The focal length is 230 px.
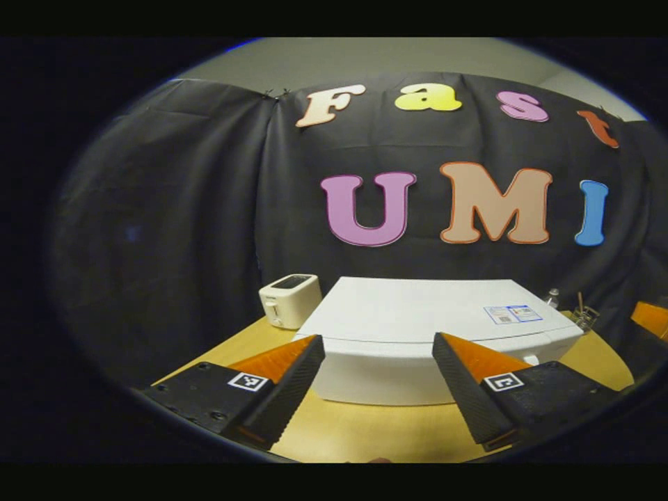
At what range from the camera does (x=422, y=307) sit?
0.307 meters

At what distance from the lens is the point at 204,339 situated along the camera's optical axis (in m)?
0.641

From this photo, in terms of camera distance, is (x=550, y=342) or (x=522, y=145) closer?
(x=550, y=342)

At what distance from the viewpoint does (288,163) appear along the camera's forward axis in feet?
2.492

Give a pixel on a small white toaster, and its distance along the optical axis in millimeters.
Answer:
(289, 299), 583 millimeters

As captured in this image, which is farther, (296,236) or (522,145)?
(296,236)

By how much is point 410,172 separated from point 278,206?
472 mm

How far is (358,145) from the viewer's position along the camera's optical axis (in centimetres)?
62.9

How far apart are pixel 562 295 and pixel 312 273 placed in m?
0.856

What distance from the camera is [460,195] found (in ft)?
1.695

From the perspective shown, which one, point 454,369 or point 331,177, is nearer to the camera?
point 454,369

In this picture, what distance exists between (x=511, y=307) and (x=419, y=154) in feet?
1.691

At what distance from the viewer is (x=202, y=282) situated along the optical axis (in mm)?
660

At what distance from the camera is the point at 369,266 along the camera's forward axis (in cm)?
68.2

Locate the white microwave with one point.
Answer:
(420, 328)

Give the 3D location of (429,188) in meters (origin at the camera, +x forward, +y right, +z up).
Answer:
(0.557, 0.261, 0.199)

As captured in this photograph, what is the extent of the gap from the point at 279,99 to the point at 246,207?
577 millimetres

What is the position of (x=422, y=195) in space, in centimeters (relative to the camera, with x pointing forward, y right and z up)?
(56.9, 24.1, 17.9)

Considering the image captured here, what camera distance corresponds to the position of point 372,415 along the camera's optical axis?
23.5 cm

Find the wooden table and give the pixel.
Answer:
(378, 434)
